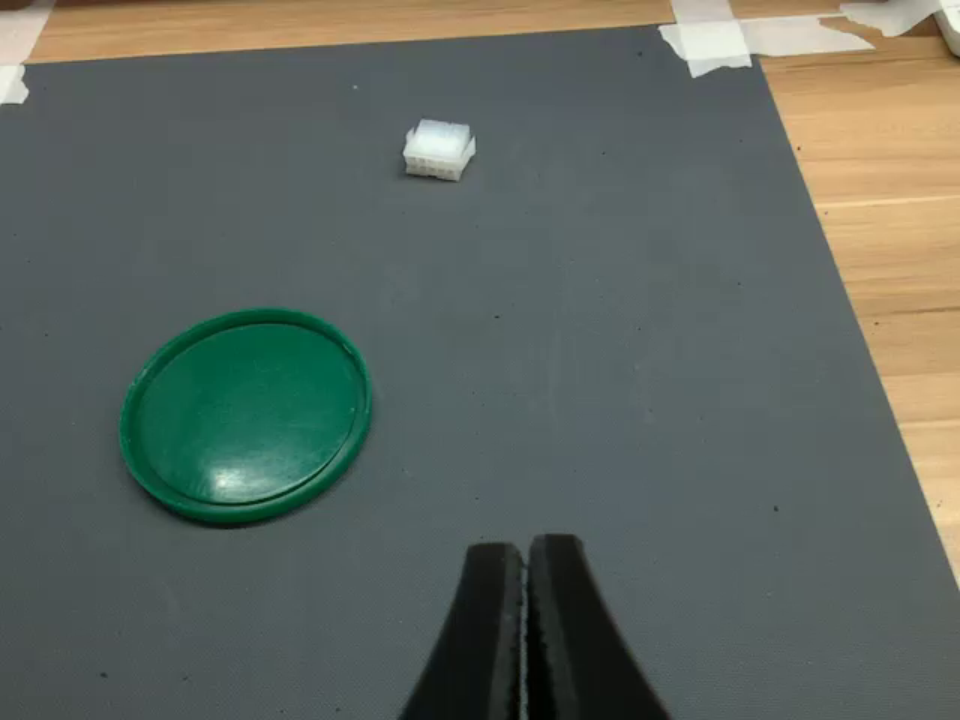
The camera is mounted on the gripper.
Q1. Would the white terminal at [438, 150] go between two walls 1 cm apart? (Y/N)
A1. N

Q2. Estimate the camera's range to the white terminal at [438, 150]. Answer in cm.
A2. 40.1

